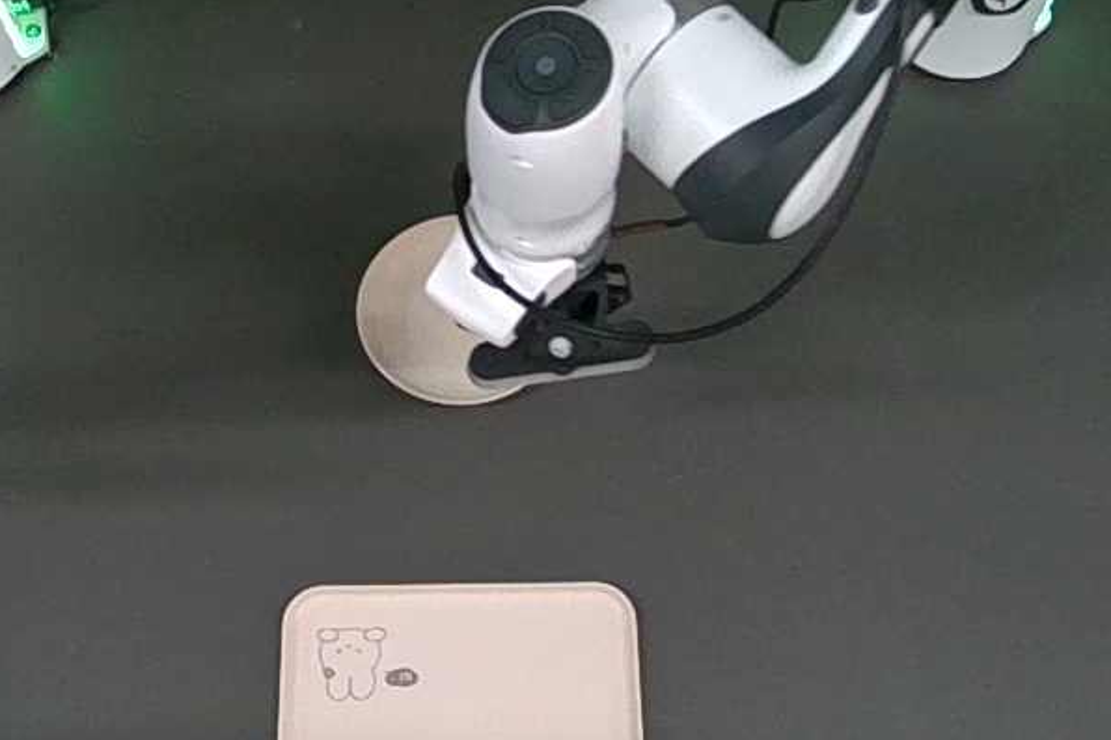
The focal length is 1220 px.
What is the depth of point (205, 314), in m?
1.171
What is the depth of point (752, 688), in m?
1.025
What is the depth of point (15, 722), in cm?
103.9
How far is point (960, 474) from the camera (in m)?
1.082
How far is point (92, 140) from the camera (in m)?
1.246
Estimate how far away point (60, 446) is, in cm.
113.1
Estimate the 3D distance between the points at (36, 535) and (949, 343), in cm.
85.7
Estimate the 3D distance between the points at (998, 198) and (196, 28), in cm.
83.1
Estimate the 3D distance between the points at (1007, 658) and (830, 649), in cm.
14.5
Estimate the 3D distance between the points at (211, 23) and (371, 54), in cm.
18.0
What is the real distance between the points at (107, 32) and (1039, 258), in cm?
96.6
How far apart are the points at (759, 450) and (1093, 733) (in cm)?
35.3
